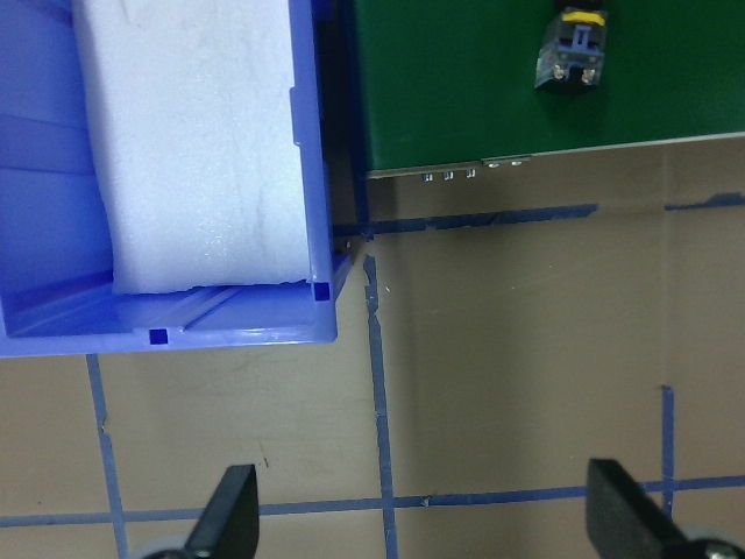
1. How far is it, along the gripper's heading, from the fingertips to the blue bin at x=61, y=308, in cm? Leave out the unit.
19.8
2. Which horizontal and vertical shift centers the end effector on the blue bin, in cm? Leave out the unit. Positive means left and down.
[22.2, -1.7]
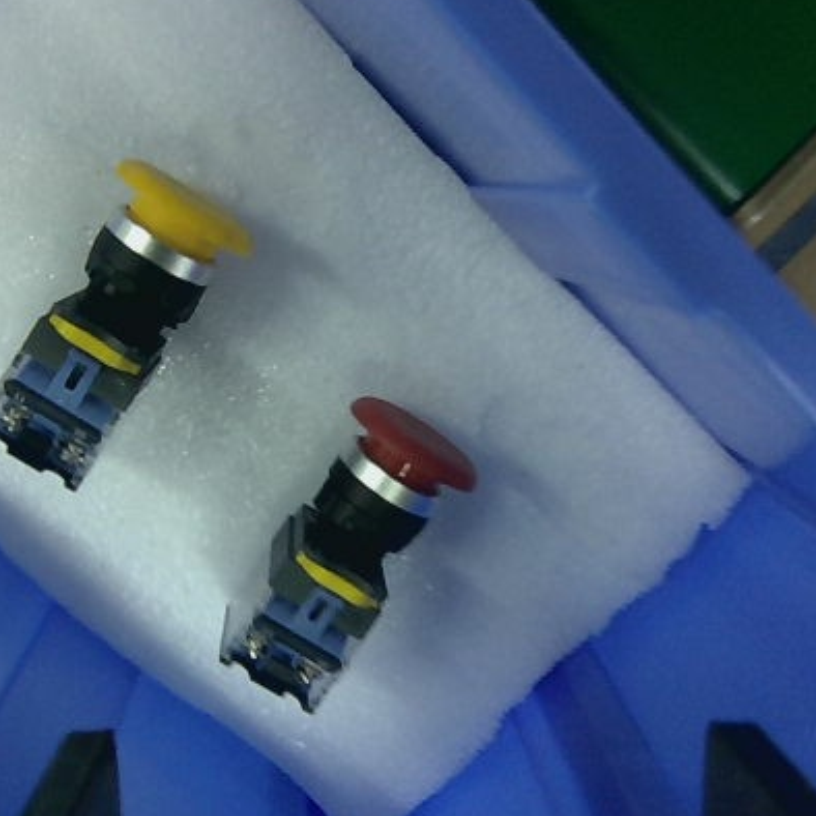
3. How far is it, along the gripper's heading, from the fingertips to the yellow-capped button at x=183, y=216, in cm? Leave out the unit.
8.3
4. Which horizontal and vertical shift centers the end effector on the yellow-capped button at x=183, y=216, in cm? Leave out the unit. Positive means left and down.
[4.8, -9.4]
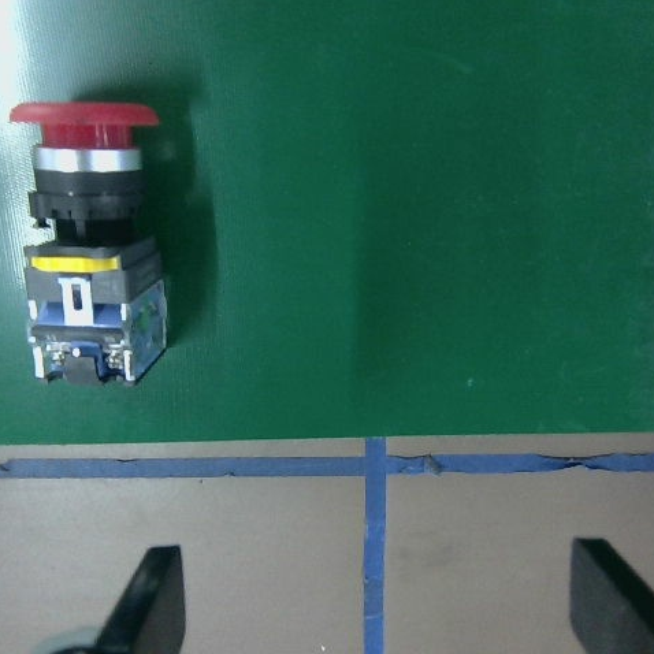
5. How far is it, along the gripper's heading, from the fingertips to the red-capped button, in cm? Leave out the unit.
2.2
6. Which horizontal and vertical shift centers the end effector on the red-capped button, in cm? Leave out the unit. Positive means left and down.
[7.7, -10.9]
